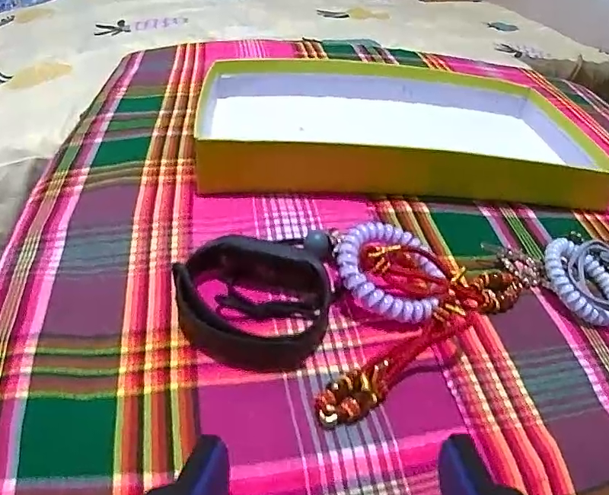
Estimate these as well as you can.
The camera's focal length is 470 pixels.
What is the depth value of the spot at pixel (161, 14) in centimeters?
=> 94.8
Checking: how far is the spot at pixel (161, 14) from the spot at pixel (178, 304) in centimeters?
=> 99.6
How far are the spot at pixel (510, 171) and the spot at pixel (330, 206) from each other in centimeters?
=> 11.1
